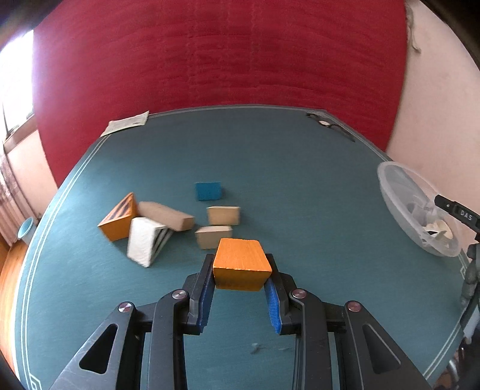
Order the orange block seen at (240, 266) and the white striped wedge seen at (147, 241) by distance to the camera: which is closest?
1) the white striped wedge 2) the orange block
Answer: 2
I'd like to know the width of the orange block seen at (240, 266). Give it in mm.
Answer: 30 millimetres
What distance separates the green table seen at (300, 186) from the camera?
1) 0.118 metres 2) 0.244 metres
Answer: 2
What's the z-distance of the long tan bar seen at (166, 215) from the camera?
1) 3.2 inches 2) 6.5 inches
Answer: 2
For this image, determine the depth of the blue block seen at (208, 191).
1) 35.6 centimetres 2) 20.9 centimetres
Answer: 2
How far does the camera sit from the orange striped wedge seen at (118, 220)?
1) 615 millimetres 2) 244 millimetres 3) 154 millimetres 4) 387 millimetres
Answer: 3
